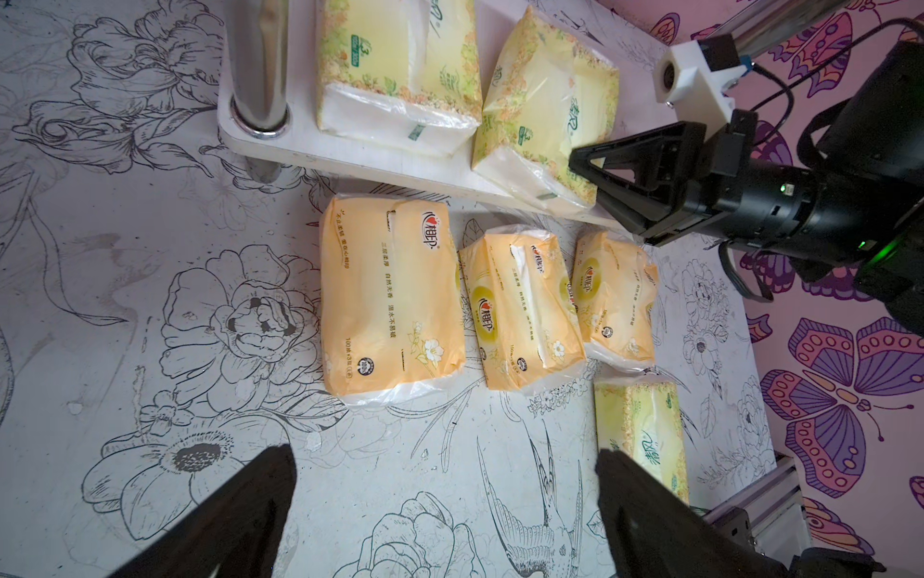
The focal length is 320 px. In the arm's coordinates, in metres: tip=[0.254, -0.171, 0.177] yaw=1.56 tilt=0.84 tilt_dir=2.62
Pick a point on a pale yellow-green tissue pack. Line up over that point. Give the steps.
Pale yellow-green tissue pack: pixel (399, 77)
Spot straight below the gripper: (339, 406)
Offset right in the picture ≈ -0.002 m
Offset up in the picture ≈ 0.171 m
Picture right, in the arm's axes = (cos(yaw), sin(yaw)) = (cos(1.56), sin(1.56)) = (0.011, 1.000)
Picture up, in the arm's axes = (-sin(yaw), cos(yaw)) = (-1.000, 0.011)
Move = offset right * picture right + offset up * picture up = -0.002 * (0.011, 1.000) + 0.171 * (-1.000, 0.011) = (-0.171, 0.000) m
New position = tip + move = (0.254, -0.171) + (-0.171, 0.000) = (0.083, -0.171) m
Distance to move = sqrt((-0.171)^2 + 0.000^2) = 0.171 m
Lined up to begin with (within 0.02 m)? 0.171 >= 0.02, so no
